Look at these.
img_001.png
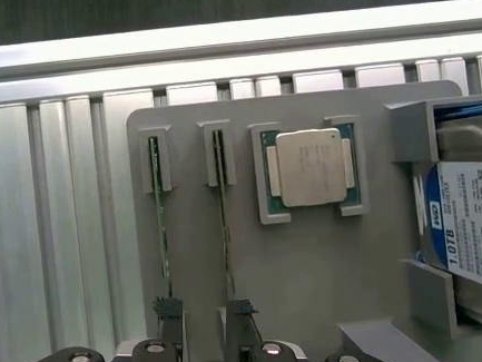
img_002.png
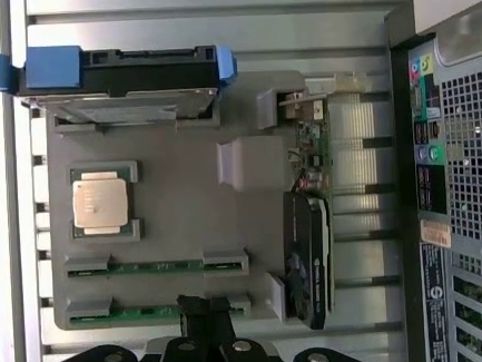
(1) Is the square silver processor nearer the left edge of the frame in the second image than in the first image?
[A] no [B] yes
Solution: [B]
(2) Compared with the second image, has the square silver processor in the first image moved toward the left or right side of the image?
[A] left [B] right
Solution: [B]
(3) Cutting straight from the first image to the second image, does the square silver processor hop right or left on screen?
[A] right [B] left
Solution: [B]
